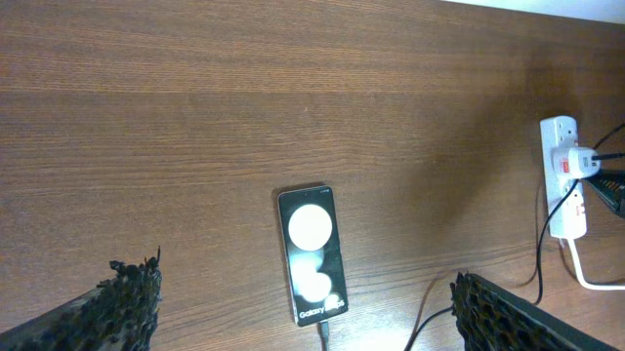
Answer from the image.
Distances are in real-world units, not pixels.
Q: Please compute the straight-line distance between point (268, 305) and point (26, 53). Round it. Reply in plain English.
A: Measured point to point, point (268, 305) and point (26, 53) are 36 cm apart.
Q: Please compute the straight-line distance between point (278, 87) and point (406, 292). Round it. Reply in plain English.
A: Measured point to point, point (278, 87) and point (406, 292) are 33 cm apart.
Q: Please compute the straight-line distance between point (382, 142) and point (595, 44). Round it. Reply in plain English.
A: Measured point to point, point (382, 142) and point (595, 44) are 53 cm apart.
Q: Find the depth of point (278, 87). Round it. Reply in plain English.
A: Looking through the camera, point (278, 87) is about 39 cm away.
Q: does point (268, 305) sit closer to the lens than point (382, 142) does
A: Yes
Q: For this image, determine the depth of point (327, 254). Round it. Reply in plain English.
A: The camera sees point (327, 254) at a depth of 40 cm.
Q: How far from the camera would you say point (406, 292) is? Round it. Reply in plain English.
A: The range from the camera to point (406, 292) is 44 cm.
